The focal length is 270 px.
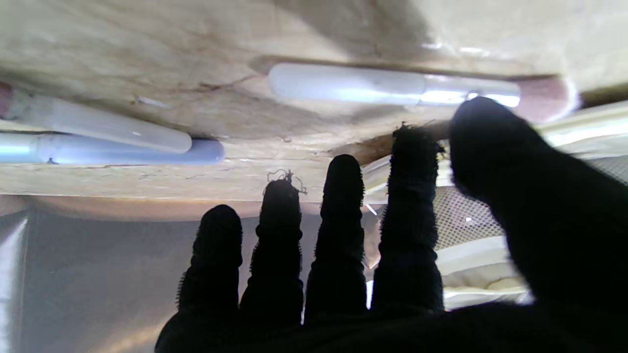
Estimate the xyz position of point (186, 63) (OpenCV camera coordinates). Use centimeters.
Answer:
(-3.9, -3.5, 8.2)

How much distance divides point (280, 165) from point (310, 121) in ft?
0.332

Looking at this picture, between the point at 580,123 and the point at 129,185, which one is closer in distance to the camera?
the point at 580,123

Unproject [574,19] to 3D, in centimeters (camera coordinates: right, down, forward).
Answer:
(7.2, -4.3, 7.2)

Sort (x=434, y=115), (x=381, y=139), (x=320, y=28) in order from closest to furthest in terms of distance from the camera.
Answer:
1. (x=320, y=28)
2. (x=434, y=115)
3. (x=381, y=139)

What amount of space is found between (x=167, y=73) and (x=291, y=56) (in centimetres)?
4.1

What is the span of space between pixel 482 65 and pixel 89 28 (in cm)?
11.8

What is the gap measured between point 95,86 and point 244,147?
0.089 meters

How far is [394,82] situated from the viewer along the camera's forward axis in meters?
0.094

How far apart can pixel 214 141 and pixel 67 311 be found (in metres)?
0.340

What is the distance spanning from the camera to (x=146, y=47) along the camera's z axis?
0.242ft

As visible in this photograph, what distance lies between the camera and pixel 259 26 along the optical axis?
69mm

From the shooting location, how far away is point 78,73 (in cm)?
8.4

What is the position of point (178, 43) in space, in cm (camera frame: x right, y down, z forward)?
(-3.7, -3.6, 7.3)

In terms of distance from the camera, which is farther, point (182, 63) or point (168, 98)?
point (168, 98)

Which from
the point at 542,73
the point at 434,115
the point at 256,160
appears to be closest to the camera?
the point at 542,73

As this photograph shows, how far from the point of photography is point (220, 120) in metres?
0.127

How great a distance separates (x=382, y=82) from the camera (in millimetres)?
93

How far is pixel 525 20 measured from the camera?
72 mm

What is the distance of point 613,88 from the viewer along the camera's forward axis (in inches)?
4.55

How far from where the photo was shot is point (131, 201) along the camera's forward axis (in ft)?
1.294

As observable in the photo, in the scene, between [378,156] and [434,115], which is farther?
[378,156]

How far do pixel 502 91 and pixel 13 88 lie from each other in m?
0.170
